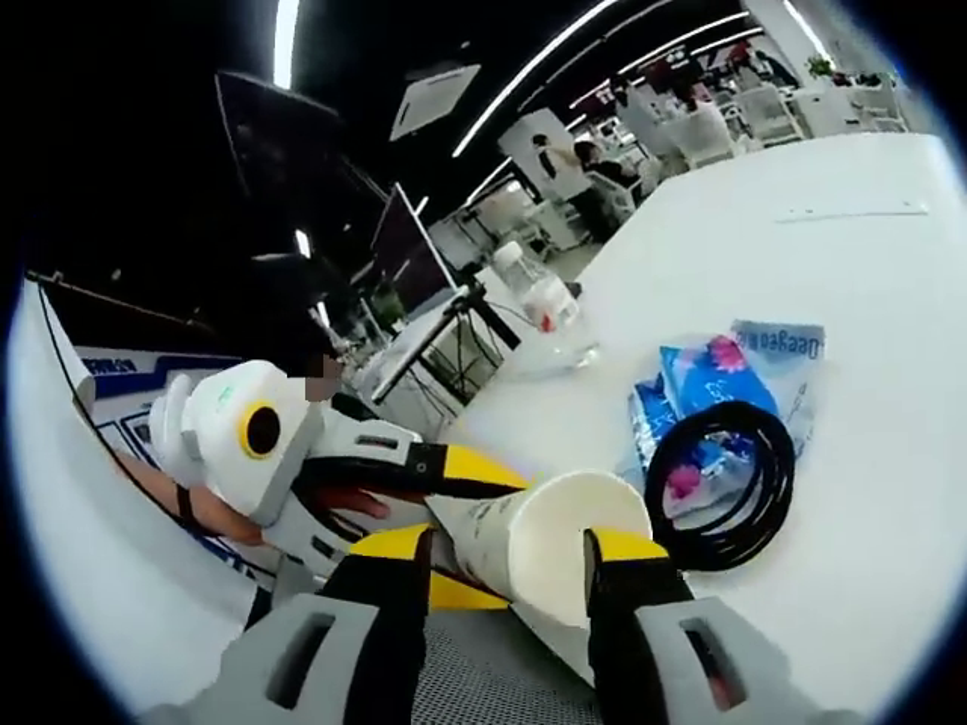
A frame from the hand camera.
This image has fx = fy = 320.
Would you mind estimating how wide the bottle at (546, 298) is (mm)? 56 millimetres
Estimate the distance from the camera to the bottle at (546, 298). [mm] 354 millimetres
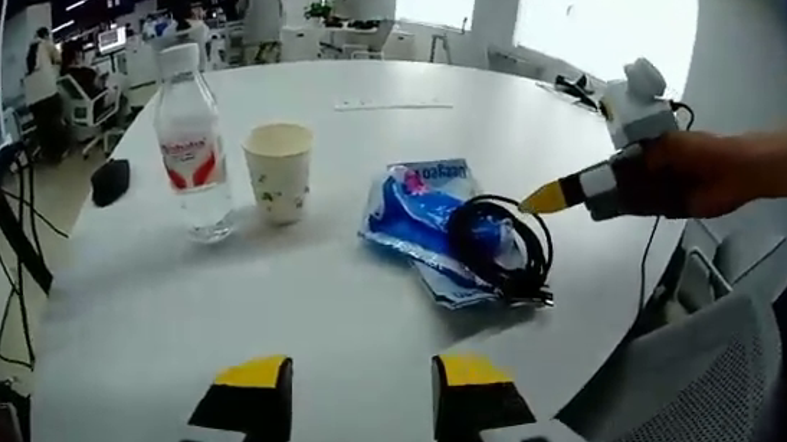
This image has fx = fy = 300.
Would you mind estimating how wide the paper cup at (285, 176) is (mm)? 53 millimetres
Estimate the distance from the camera to the paper cup at (285, 176). [mm] 251 millimetres
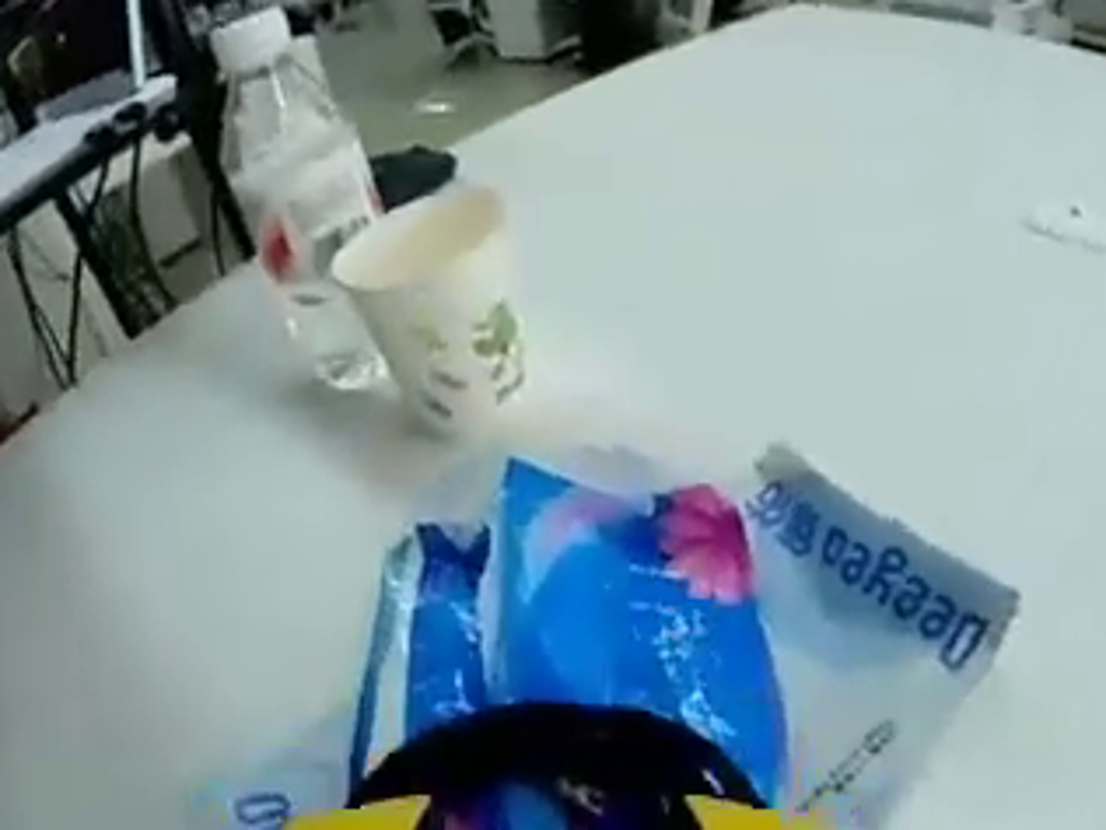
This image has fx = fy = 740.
Estimate the distance from the camera to the bottle at (295, 155). [mm] 266 millimetres
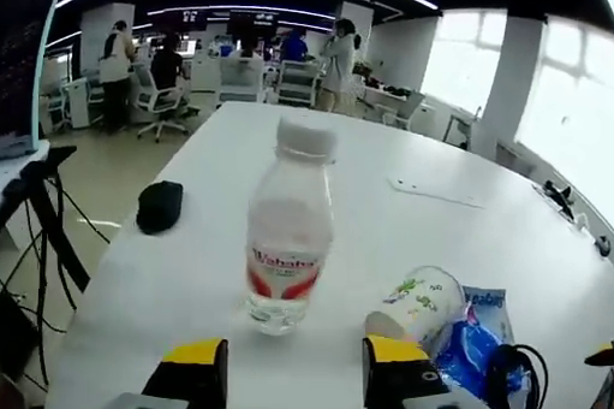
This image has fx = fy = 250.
Estimate the distance from the camera to the paper cup at (425, 302). [mm] 189 millimetres
